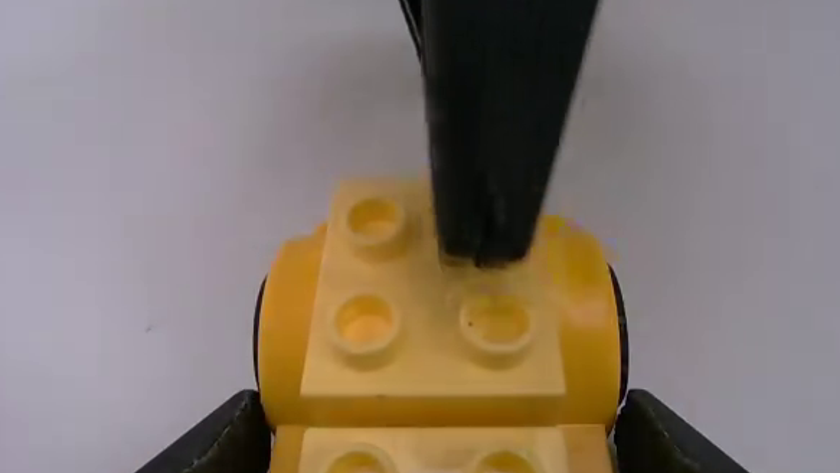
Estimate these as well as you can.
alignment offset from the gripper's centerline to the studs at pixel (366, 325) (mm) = left: 9; up: 27
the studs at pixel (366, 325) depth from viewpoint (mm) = 76
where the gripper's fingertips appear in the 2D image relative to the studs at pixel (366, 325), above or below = below
